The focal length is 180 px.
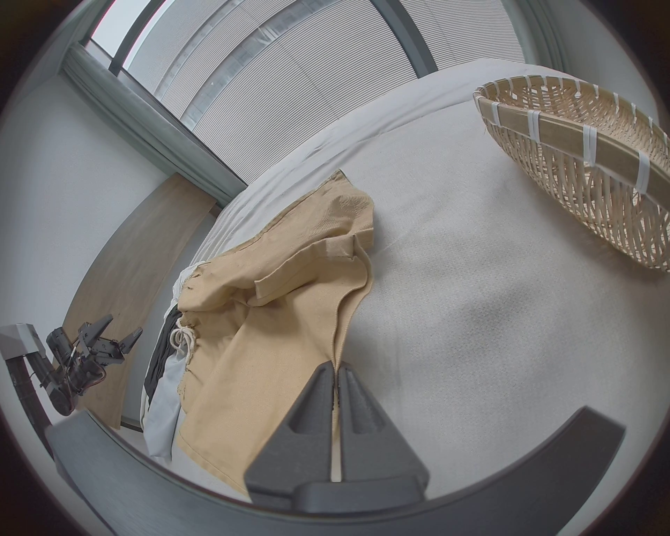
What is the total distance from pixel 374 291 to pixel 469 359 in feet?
0.290

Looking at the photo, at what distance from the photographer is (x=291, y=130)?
930 mm

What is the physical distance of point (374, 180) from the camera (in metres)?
0.242

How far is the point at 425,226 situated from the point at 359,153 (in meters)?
0.262

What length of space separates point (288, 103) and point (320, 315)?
1.225 metres

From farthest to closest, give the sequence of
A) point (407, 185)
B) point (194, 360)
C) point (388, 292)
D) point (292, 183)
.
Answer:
point (292, 183) → point (194, 360) → point (407, 185) → point (388, 292)

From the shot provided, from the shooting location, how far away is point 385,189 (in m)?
0.217

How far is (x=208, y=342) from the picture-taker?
271 mm

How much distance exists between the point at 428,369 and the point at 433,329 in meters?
0.026

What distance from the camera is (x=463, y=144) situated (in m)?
0.177

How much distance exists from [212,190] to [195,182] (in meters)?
0.137

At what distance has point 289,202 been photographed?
38.6cm

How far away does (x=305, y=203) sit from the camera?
0.996 ft

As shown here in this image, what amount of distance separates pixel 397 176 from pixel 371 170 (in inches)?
2.36

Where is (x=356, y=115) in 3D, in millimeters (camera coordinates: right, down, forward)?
(90, -622, 600)

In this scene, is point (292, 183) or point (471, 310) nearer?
point (471, 310)

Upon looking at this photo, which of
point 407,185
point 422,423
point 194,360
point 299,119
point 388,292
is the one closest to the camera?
point 422,423

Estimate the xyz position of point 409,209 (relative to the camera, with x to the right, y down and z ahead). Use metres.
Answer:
(0.078, -0.062, 0.176)

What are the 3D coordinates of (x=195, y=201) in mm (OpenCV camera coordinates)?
(-967, -467, 1030)

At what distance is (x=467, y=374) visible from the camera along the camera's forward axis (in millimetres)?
81

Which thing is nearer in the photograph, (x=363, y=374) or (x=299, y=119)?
(x=363, y=374)

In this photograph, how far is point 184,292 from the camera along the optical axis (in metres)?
0.325

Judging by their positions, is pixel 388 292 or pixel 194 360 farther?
pixel 194 360
